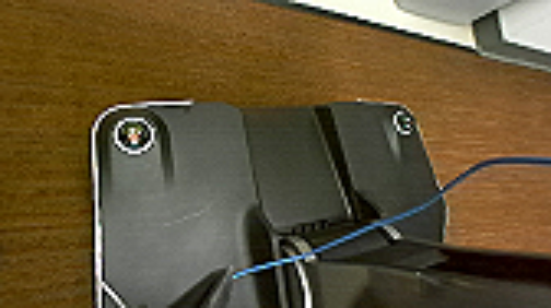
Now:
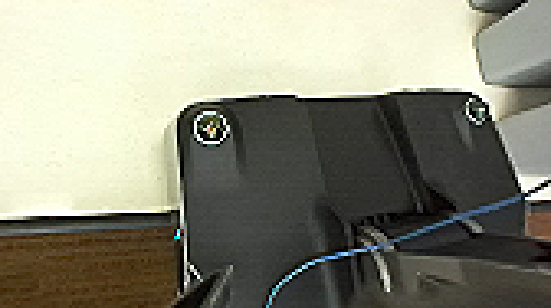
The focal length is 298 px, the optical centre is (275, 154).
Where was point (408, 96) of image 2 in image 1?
[342, 107]
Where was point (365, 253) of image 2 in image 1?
[290, 263]
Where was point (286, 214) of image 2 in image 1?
[213, 225]
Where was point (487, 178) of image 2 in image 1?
[411, 186]
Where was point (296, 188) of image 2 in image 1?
[225, 198]
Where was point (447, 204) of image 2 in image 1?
[372, 211]
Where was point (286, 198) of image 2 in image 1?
[214, 208]
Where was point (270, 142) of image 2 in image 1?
[200, 151]
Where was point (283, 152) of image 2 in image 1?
[213, 161]
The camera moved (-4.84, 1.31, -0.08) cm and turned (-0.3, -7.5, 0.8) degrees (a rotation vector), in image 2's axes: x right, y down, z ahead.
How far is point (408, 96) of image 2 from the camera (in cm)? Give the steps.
Same point in image 1: (342, 107)
Lens distortion: small
Without the rotation = (342, 107) rotated by (0.3, 7.5, -0.8) degrees = (384, 102)
Parallax in x = 384 - 408 = -24 px
Pixels from centre = 384 - 275 = 109 px
Depth = (focal length * move right - pixels from centre * move ahead) / parallax = (298 * (-4.84) - 109 * (-0.08)) / (-24) = (-1442.32 - (-8.72)) / (-24) = -1433.6 / (-24) = 59.7 cm
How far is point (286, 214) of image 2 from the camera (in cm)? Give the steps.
Same point in image 1: (213, 225)
Lens distortion: small
Without the rotation = (213, 225) rotated by (0.3, 7.5, -0.8) degrees = (254, 223)
Parallax in x = 254 - 286 = -32 px
Pixels from centre = 254 - 275 = -21 px
Depth = (focal length * move right - pixels from centre * move ahead) / parallax = (298 * (-4.84) - (-21) * (-0.08)) / (-32) = (-1442.32 - 1.68) / (-32) = -1444 / (-32) = 45.1 cm
